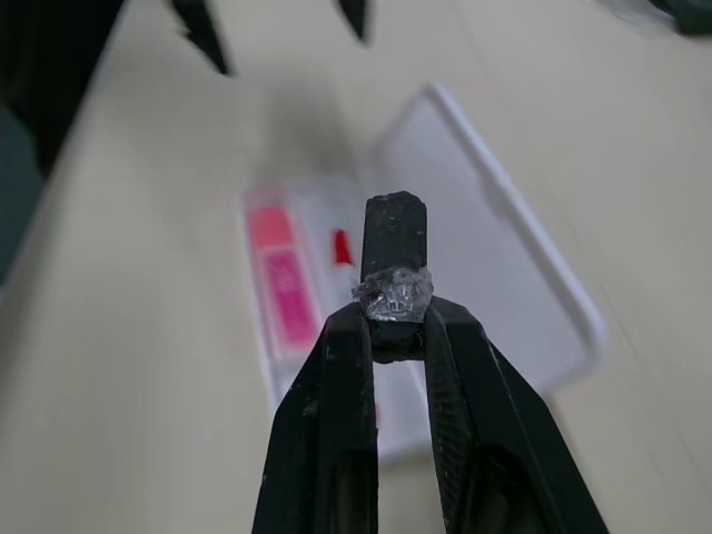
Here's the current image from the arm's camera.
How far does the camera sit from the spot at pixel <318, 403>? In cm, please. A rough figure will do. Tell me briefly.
Approximately 7 centimeters.

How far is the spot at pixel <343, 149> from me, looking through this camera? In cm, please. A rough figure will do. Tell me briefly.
About 35 centimeters from the camera.

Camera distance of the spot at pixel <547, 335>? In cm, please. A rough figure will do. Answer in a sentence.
The spot at pixel <547, 335> sits about 19 centimeters away.

